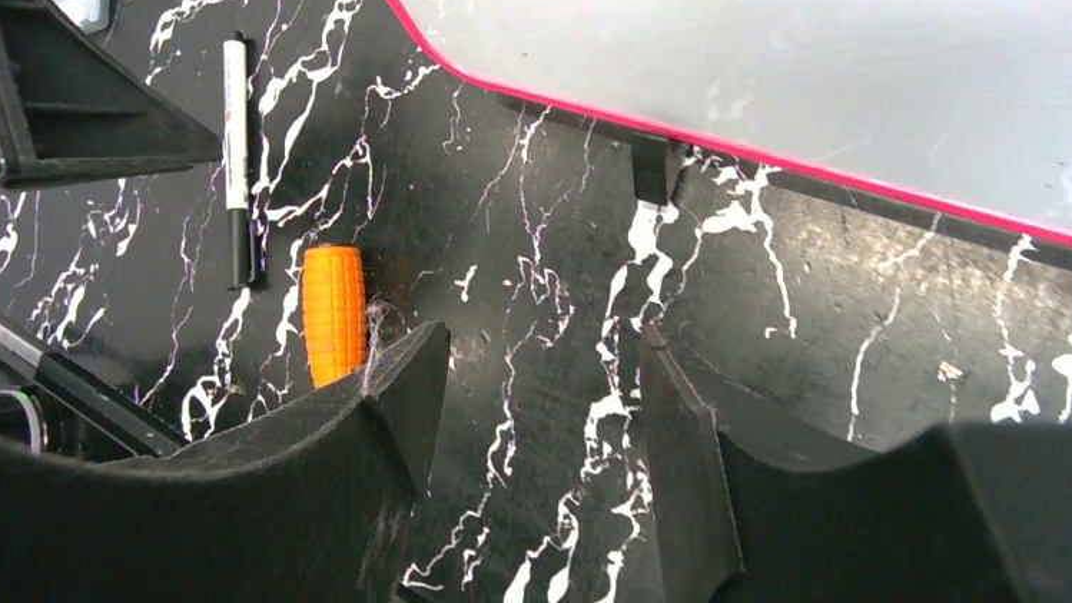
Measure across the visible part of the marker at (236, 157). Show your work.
True size ≈ 13.4 cm
Opposite edges: (232, 39), (242, 287)
Size in the image = sqrt((242 - 232)^2 + (287 - 39)^2) = 248 px
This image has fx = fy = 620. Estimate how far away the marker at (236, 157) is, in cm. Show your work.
Distance = focal length * true size / size in the image = 620 * 13.4 / 248 = 33.5 cm
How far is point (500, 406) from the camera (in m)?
0.257
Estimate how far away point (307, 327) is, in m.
0.271
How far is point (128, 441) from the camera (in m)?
0.337
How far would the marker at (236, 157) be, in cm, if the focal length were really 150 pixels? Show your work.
Distance = focal length * true size / size in the image = 150 * 13.4 / 248 = 8.1 cm
